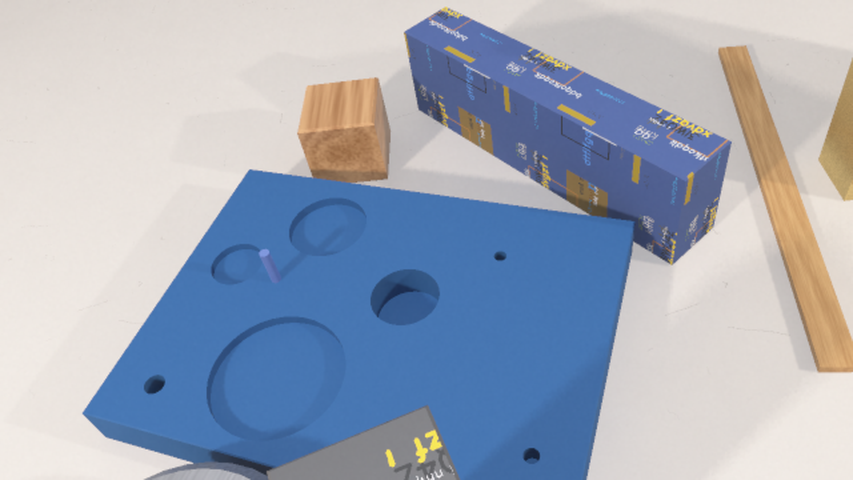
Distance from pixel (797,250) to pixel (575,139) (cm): 9.6 centimetres
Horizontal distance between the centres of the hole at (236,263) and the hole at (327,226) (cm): 4.0 centimetres
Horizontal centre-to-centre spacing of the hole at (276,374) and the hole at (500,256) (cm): 9.5 centimetres
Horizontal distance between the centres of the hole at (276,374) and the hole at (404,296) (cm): 5.5 centimetres
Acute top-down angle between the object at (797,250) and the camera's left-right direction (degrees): 85 deg
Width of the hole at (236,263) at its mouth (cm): 2.2 centimetres
